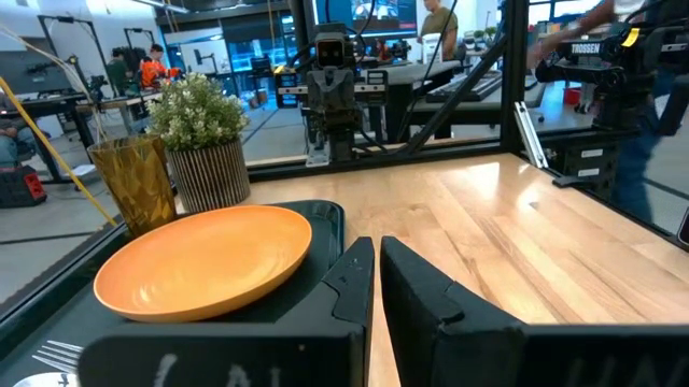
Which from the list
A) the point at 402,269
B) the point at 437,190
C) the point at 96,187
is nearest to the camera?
the point at 402,269

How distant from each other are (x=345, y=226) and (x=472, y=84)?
419mm

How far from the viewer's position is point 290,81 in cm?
56.6

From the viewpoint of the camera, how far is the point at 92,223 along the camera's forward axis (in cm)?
296.2

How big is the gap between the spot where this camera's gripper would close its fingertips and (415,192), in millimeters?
506

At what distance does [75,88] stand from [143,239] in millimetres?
4650

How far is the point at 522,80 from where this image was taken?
701 millimetres

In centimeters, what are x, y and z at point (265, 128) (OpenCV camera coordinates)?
(-127.2, -106.0, 541.2)

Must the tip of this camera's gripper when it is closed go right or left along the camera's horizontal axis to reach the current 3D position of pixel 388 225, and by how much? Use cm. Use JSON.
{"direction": "right", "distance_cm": 4.9}

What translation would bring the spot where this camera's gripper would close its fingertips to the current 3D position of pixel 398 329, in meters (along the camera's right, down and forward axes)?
(0.003, 0.014, -0.022)

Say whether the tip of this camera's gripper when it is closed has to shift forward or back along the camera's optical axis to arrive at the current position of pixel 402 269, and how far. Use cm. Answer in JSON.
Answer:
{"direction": "back", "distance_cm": 2.7}

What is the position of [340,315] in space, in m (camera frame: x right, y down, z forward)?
(-0.001, 0.021, 0.061)

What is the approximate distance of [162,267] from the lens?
1.431 ft

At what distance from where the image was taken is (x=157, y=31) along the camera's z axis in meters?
5.047

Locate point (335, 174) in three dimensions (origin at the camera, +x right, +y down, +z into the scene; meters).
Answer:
(-0.025, -0.047, 0.743)

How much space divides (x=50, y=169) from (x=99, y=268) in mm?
4601

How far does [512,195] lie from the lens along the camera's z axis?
1.823 ft

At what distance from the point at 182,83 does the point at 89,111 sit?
14.627 ft

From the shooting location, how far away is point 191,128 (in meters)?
0.562

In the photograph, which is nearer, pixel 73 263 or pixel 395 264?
pixel 395 264

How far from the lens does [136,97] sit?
181.73 inches

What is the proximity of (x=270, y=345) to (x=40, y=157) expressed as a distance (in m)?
5.377

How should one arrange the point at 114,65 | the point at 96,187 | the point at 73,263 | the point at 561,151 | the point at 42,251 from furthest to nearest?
the point at 114,65, the point at 96,187, the point at 42,251, the point at 561,151, the point at 73,263

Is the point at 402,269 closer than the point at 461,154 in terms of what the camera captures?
Yes

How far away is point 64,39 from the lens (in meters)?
4.212

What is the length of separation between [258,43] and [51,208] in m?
3.460

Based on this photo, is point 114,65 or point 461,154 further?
point 114,65
